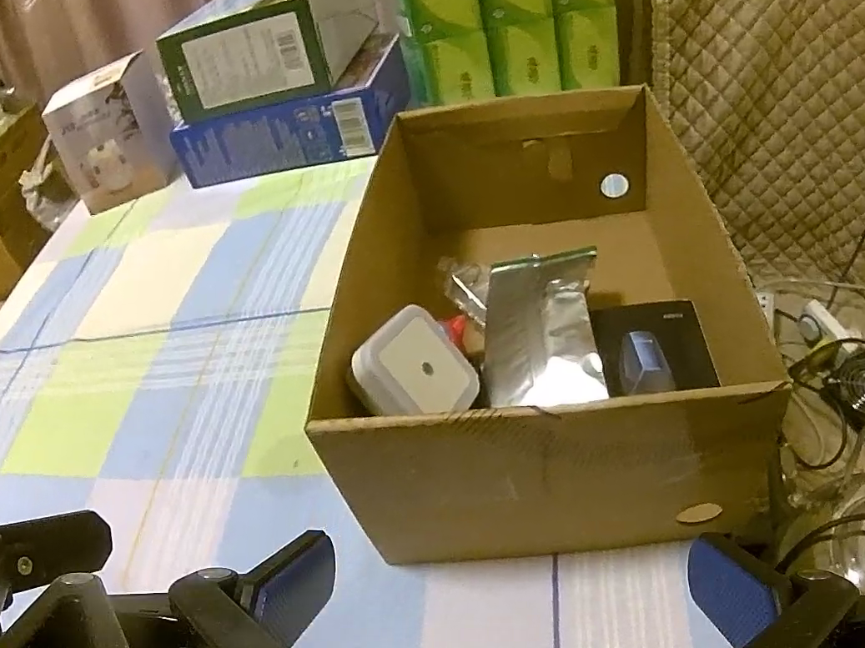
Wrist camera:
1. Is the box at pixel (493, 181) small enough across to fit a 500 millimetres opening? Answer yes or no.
yes
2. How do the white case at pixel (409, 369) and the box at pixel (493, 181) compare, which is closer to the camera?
the white case
